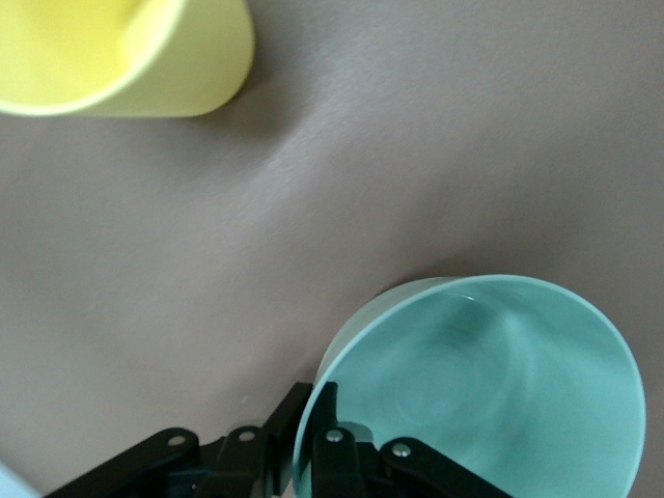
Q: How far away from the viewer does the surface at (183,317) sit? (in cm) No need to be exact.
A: 18 cm
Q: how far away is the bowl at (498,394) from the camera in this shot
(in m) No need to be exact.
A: 0.19 m
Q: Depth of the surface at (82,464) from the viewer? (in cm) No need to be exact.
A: 20 cm
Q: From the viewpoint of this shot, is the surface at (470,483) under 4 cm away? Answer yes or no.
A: no
